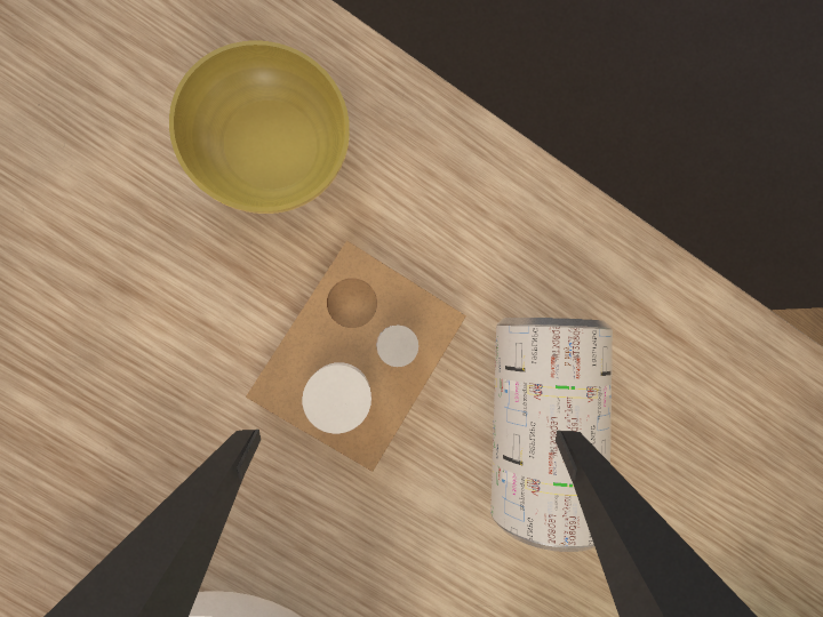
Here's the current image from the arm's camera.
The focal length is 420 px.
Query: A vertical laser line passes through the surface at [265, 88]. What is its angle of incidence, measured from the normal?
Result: 33°
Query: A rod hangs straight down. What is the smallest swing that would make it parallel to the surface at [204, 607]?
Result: 9°
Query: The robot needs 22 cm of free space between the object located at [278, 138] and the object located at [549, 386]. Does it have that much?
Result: No
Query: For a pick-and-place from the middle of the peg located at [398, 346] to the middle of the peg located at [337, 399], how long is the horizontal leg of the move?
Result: 5 cm
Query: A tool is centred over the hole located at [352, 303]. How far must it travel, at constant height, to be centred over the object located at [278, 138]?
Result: 11 cm
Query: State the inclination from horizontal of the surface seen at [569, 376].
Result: 8°
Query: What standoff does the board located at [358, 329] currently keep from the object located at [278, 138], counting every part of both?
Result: 3 cm
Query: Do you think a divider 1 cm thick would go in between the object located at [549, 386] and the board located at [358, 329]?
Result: Yes
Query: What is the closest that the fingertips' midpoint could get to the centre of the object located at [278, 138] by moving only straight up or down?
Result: 17 cm
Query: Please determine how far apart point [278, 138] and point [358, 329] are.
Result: 13 cm
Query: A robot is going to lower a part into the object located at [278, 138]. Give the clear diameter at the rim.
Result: 10 cm
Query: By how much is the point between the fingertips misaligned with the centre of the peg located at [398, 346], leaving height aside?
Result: 2 cm
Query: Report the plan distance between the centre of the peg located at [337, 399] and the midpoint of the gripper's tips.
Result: 3 cm
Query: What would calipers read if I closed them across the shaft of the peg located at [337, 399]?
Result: 4 cm
